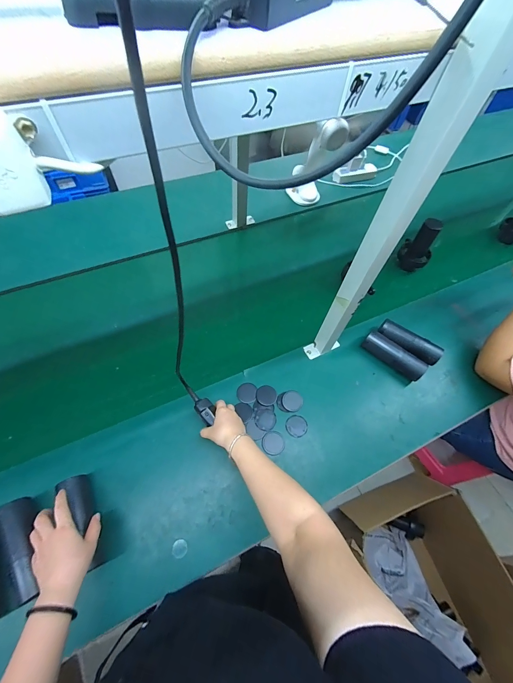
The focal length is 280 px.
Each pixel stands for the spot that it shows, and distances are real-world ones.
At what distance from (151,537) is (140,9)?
0.727 metres

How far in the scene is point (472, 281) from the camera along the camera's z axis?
90.4 centimetres

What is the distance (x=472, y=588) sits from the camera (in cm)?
102.4

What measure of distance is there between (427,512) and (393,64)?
147.3 cm

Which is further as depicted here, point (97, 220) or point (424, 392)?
point (97, 220)

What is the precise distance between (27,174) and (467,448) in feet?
3.827

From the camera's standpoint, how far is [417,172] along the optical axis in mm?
345

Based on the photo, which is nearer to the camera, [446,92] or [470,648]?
[446,92]

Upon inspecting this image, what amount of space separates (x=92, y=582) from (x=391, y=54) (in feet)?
2.791

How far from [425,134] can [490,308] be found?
766mm

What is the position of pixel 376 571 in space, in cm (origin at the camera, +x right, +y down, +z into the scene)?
(45.8, 87.8, 108.6)

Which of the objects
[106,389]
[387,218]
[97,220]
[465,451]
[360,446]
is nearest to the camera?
[387,218]

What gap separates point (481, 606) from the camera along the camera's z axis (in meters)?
0.994

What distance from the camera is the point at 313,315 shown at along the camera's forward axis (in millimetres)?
812

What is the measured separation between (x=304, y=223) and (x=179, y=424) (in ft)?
3.022

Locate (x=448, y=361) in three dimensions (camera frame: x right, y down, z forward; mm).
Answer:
(548, 56, 811)

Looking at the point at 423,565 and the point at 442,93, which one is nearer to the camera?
the point at 442,93

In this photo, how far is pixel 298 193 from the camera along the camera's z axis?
106.8 centimetres

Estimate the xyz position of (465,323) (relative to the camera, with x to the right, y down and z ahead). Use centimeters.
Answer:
(62.5, -5.4, 85.2)

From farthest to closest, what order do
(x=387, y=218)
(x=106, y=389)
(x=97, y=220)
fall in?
(x=97, y=220) → (x=106, y=389) → (x=387, y=218)

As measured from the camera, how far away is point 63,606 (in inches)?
15.26

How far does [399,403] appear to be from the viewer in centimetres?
71.3

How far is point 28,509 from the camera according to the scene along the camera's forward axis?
54.6cm
